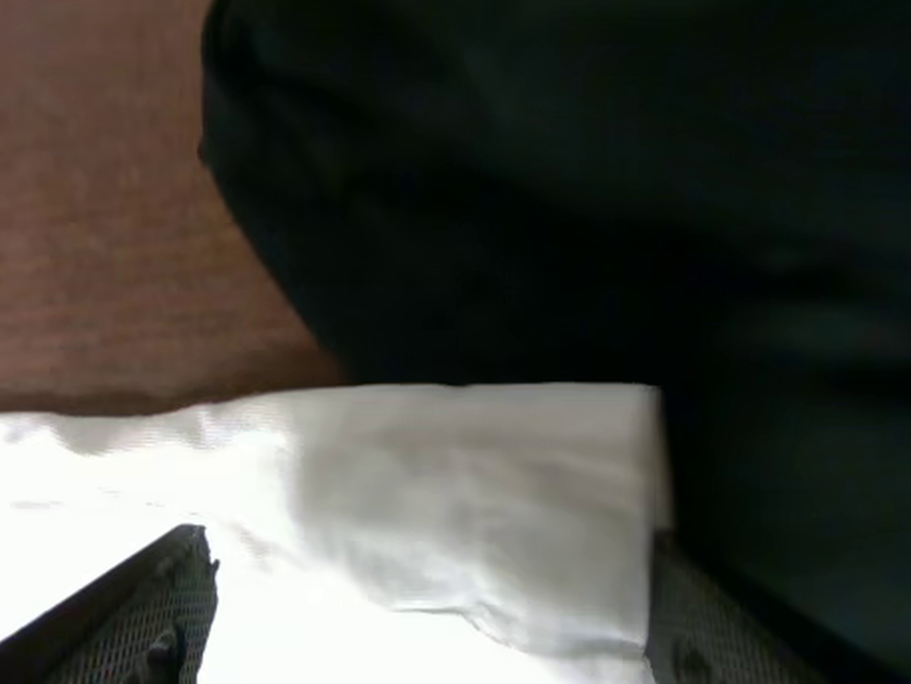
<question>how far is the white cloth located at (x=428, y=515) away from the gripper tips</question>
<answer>14 mm.</answer>
